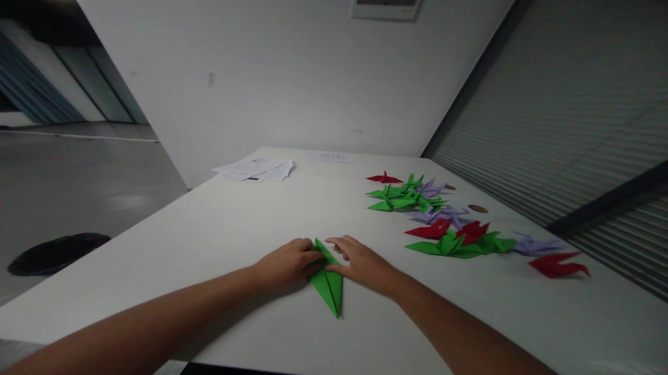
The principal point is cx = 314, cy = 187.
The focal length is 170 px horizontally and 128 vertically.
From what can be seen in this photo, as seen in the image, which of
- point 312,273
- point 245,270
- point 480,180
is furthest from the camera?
point 480,180

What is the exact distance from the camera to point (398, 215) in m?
0.512

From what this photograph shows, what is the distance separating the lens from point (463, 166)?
862 mm

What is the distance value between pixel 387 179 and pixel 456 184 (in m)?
0.384

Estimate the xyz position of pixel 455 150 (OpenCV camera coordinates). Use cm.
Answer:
(77.9, -27.3, 91.5)

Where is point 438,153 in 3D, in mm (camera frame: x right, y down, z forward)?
(786, -288, 1049)

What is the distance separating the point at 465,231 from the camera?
1.486ft

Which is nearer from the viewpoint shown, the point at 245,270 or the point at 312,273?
the point at 245,270

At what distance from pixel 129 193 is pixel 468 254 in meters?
2.132

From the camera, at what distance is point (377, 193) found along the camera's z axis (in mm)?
618

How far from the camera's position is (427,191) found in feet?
2.172

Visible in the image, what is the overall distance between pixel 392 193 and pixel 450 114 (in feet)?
2.892

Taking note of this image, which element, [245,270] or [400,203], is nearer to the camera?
[245,270]

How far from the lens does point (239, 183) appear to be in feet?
2.144

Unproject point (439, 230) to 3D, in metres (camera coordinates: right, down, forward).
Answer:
(0.325, 0.150, 0.431)

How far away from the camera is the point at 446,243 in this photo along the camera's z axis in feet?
1.301

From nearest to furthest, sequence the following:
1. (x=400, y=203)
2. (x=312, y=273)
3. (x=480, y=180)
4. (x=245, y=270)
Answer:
(x=245, y=270) → (x=312, y=273) → (x=400, y=203) → (x=480, y=180)

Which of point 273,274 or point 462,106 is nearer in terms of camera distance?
point 273,274

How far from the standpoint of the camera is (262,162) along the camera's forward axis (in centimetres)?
84.6

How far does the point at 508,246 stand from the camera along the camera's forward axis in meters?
0.416

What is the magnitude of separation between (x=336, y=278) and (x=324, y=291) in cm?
3.7

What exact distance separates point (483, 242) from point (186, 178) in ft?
6.063

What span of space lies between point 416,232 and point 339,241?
24.9 cm
